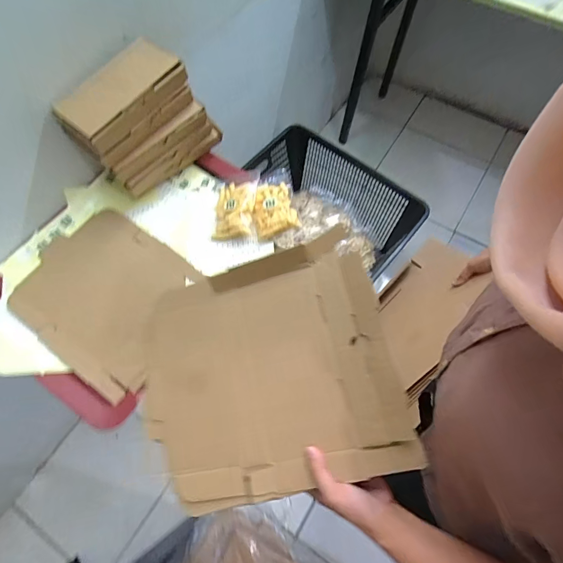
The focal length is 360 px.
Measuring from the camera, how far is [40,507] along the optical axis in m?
1.08

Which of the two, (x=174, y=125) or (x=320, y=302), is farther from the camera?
(x=174, y=125)

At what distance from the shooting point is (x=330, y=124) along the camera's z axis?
1640 mm

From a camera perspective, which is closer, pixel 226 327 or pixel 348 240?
pixel 226 327

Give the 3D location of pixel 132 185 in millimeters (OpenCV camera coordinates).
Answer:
(-275, -177, 658)

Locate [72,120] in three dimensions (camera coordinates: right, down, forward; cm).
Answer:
(-34.8, -26.8, 59.1)

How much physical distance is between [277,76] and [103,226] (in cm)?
90.8

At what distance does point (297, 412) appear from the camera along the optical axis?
1.254ft

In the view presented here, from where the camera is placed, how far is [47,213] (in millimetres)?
676

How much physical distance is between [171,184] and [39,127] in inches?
9.01

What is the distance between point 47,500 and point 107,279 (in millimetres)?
901

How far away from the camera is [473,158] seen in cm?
170.3

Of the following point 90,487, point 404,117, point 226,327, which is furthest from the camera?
point 404,117

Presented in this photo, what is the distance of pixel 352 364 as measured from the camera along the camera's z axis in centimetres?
37.4

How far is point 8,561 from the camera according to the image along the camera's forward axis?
3.427ft

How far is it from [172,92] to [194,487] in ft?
1.93

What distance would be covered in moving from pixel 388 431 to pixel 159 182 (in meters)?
0.60

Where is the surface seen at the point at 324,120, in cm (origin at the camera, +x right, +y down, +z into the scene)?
(19.4, -72.9, 161.0)

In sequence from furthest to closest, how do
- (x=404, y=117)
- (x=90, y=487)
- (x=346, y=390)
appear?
(x=404, y=117) → (x=90, y=487) → (x=346, y=390)

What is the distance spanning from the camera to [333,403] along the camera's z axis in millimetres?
376

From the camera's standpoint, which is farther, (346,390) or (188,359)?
(188,359)

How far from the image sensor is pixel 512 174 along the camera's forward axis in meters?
0.20

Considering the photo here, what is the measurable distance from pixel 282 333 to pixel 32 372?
45.3 centimetres
